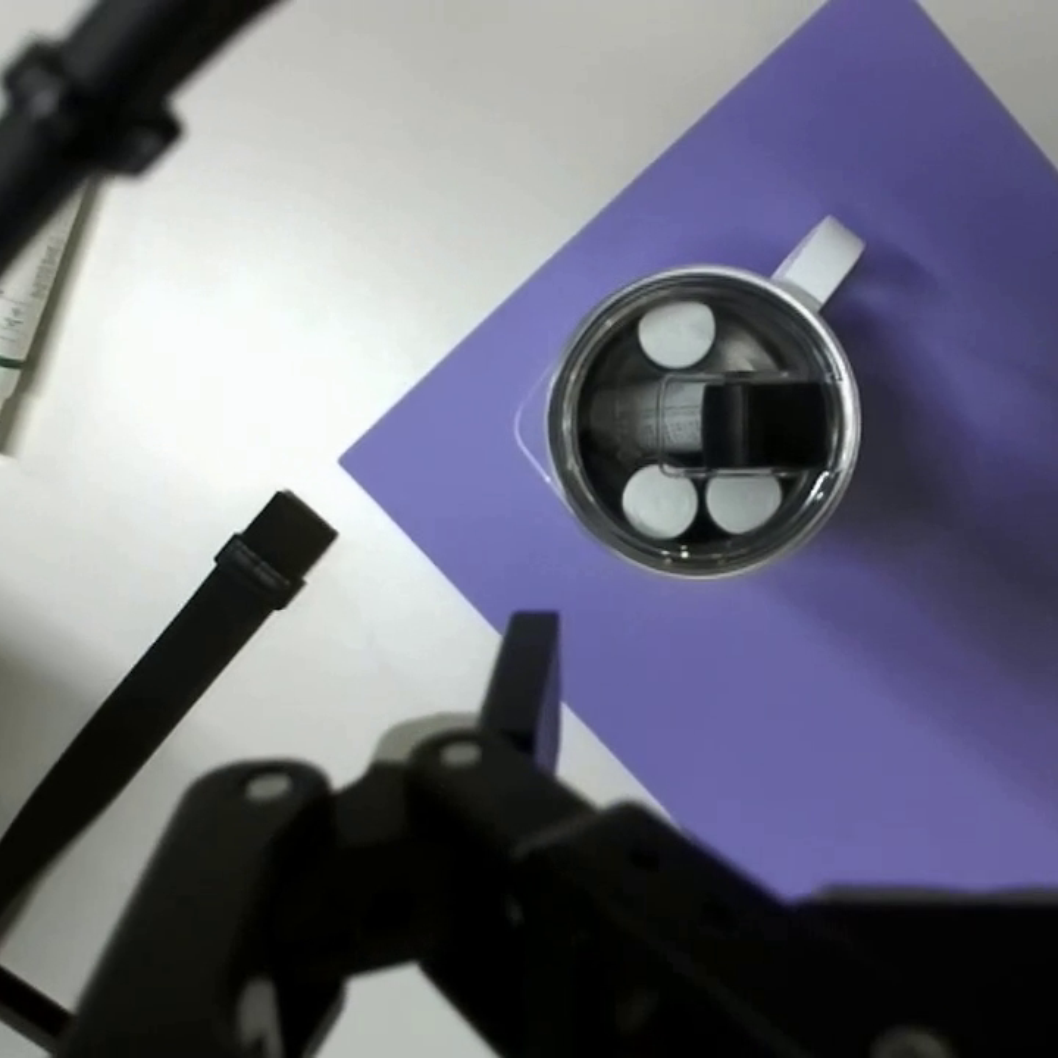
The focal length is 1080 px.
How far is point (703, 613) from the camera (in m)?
0.402
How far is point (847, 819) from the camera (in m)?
0.415
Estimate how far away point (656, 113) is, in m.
0.376
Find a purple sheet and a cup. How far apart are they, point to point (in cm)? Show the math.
Purple sheet: pixel (858, 703), depth ≈ 40.8 cm
Cup: pixel (623, 401), depth ≈ 29.9 cm
Gap in the image plane ≈ 13.2 cm
Depth gap = 40.8 − 29.9 = 10.9 cm
Straight-line distance = √(gap in the image plane² + depth gap²) = √(13.2² + 10.9²) = 17.1 cm
